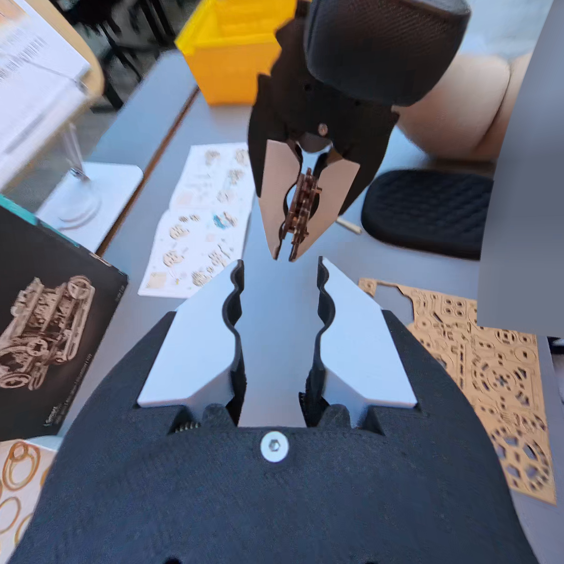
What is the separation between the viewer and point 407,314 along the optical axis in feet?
0.895

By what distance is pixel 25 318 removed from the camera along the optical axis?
226 mm

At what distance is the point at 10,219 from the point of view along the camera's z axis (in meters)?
0.208

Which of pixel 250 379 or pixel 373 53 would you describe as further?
pixel 250 379

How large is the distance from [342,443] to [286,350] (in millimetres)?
228

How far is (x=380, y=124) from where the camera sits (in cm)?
14.6

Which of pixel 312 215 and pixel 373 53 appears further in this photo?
pixel 312 215

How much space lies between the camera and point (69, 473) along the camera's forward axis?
50 mm

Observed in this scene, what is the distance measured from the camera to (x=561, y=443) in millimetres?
207

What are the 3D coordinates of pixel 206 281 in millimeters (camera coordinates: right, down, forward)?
(-105, 0, 327)

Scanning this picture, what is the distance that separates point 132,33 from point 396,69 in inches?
167.71

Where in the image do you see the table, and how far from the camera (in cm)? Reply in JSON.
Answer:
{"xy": [274, 305], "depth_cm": 29.9}

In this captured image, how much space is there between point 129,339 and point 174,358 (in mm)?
288

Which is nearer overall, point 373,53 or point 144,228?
point 373,53

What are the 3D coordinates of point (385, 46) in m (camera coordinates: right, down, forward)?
(0.028, -0.064, 0.064)

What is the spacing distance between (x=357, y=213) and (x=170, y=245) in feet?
0.923

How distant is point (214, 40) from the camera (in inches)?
20.31

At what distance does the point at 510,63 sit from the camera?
0.278 m
